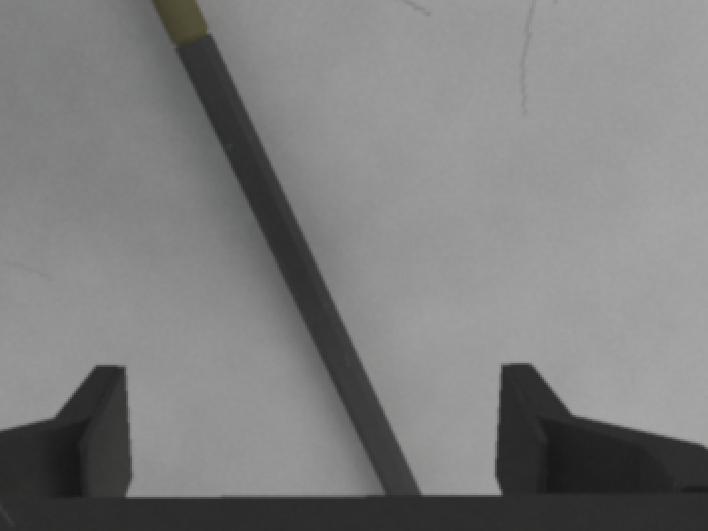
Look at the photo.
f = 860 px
Where along the depth axis is the pencil @ (275, 221), counting from the camera, in mm? -> Approximately 166 mm.
If I'm looking through this camera, how far away is the spot at (289, 355), in mm? -> Approximately 184 mm.
Depth estimate for the spot at (125, 199), please. I need it in mm. -> Approximately 169 mm.
Range to the spot at (347, 217), in mm? -> Approximately 174 mm.
What's the camera depth reading for the spot at (706, 101), in mm? -> Approximately 171 mm.
What's the distance from my viewpoint to the spot at (131, 25), in mm? -> Approximately 157 mm.
What's the distance between the spot at (706, 101) and the pencil @ (275, 221), in mm? -> Approximately 89 mm.
Determine the distance from the spot at (125, 199) to the spot at (347, 217). I need it in mm. -> Approximately 45 mm.
